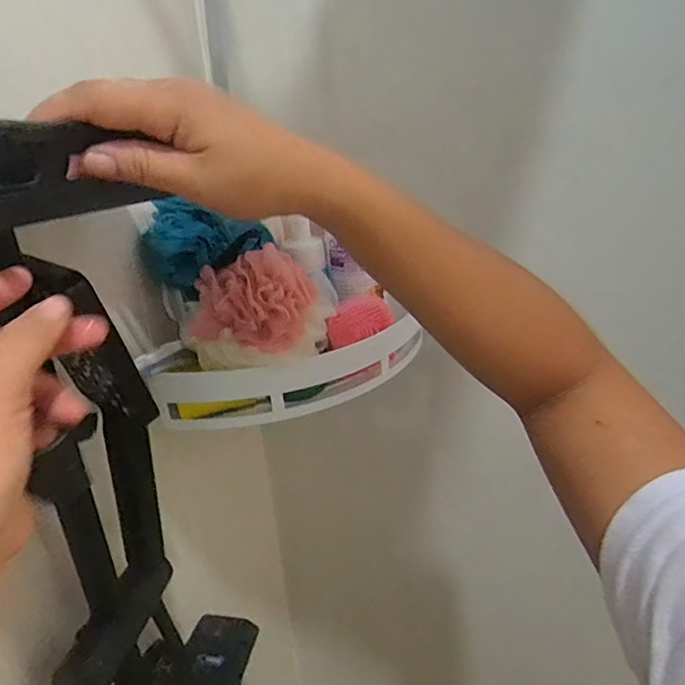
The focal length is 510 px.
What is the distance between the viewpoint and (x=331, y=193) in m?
0.262

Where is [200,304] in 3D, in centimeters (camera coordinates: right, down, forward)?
(-12.3, -3.3, 44.3)

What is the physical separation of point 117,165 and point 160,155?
2.0 centimetres

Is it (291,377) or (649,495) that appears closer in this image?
(649,495)

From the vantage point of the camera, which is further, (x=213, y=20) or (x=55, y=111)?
(x=213, y=20)

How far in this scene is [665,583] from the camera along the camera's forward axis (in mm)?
228

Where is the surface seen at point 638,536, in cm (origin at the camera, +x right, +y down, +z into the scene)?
(14.2, 9.3, 24.6)

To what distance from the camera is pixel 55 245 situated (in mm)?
417

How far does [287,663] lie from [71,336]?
89.3 centimetres

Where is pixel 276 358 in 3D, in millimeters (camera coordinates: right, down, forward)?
(-56, 14, 439)

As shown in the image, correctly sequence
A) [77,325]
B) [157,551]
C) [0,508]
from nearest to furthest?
[0,508], [77,325], [157,551]

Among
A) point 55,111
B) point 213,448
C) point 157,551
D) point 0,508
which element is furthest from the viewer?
point 213,448

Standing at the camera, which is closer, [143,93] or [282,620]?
[143,93]

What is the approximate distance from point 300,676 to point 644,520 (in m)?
0.873

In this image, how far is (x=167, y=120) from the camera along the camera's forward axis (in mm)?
233

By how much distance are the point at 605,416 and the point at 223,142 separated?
0.823 feet

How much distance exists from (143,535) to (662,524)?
363mm

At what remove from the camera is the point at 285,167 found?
24.5 cm

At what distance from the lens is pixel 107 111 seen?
22.8 cm

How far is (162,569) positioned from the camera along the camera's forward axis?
43.2 cm

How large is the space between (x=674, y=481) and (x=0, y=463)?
0.992 feet

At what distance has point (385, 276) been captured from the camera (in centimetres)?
30.7

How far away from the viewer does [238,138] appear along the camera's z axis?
23.7cm
